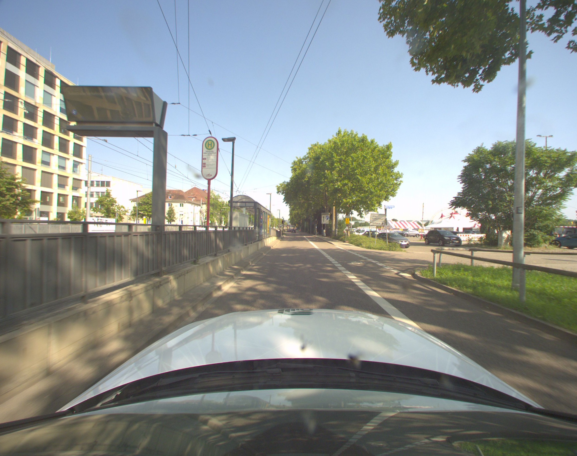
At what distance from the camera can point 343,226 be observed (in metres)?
36.4

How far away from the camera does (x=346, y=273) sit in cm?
697

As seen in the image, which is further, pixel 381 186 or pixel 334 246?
pixel 381 186

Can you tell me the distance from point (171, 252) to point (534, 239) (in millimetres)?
27567

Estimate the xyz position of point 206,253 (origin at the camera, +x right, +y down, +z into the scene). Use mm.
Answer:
(-2439, 758, 6123)

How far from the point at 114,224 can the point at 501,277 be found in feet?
88.2

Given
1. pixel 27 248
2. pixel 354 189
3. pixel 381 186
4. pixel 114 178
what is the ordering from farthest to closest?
pixel 114 178 → pixel 354 189 → pixel 381 186 → pixel 27 248

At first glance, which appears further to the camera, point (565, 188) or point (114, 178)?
point (114, 178)

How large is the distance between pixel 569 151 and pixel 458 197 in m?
7.33

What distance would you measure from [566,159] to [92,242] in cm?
3465

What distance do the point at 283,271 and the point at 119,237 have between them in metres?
15.6

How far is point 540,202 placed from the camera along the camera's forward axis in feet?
57.7

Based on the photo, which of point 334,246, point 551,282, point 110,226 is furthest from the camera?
point 110,226

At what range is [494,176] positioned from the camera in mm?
19217

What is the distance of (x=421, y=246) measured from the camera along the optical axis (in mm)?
20924

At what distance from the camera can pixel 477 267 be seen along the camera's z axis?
7.26m

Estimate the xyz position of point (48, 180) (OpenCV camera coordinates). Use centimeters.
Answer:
(-4660, -877, 4129)

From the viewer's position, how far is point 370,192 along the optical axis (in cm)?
2042

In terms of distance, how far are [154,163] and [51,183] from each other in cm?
5812

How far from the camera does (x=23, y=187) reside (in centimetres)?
2265

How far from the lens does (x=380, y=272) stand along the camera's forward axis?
23.5 ft

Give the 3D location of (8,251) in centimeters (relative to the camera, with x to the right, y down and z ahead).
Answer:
(-1306, 112, 991)

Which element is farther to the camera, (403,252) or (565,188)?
(565,188)
